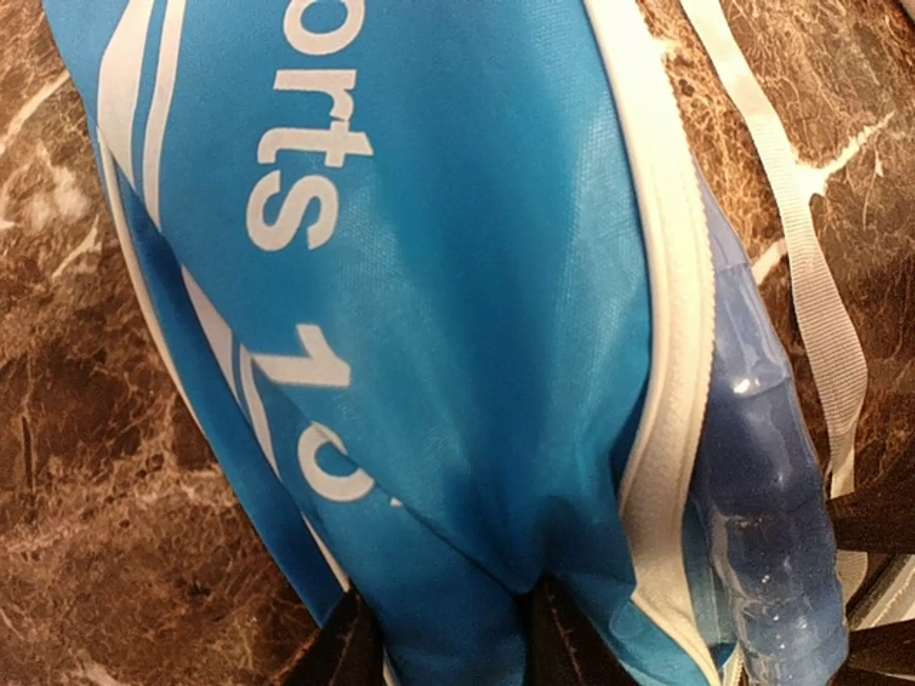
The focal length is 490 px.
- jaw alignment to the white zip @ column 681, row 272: right: 2.9cm, up: 7.1cm
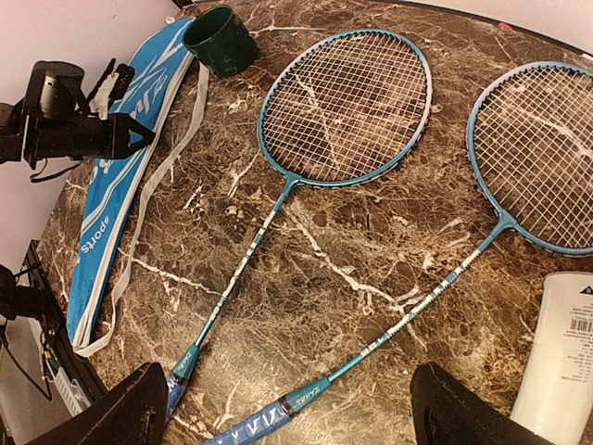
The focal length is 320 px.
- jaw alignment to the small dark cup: left: 9.7cm, up: 15.3cm
